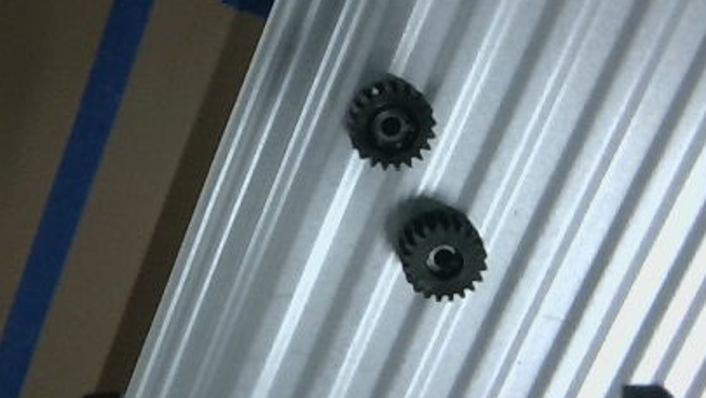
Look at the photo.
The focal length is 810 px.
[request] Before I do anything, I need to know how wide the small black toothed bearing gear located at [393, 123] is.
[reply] About 0.8 inches, judging by the image.
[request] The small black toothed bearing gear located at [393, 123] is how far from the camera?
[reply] It's roughly 7.7 inches from the lens.
